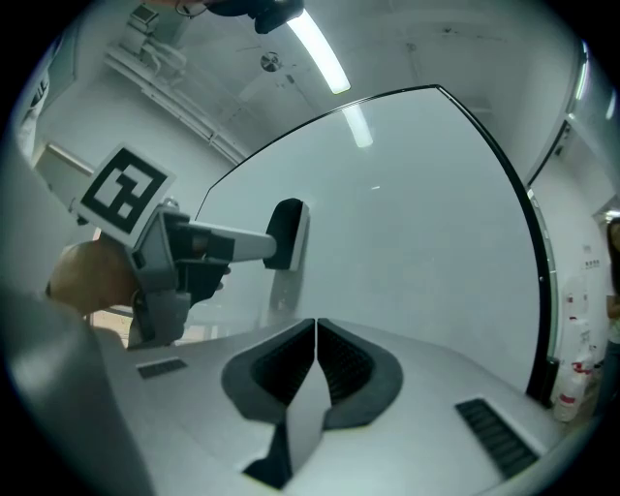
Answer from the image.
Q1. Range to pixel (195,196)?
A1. 158.6 cm.

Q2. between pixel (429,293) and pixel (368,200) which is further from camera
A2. Pixel (368,200).

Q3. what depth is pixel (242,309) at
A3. 25.1 cm.

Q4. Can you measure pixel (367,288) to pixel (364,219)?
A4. 8.8 cm.

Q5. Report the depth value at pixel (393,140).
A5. 19.9 cm.

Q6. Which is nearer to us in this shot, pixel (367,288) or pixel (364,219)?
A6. Pixel (367,288).

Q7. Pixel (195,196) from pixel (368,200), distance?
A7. 223.7 cm.

